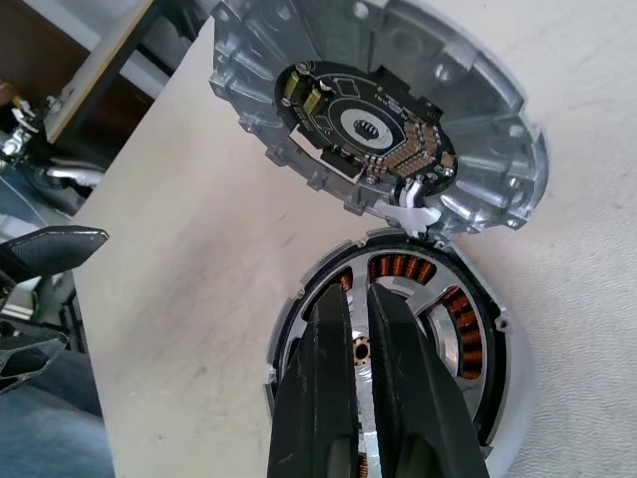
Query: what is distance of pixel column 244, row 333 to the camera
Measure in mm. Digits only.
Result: 216
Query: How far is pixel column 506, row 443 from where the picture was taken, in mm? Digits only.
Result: 108
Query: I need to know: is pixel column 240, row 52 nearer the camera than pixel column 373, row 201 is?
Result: Yes.
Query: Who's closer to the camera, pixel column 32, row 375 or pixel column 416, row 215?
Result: pixel column 416, row 215
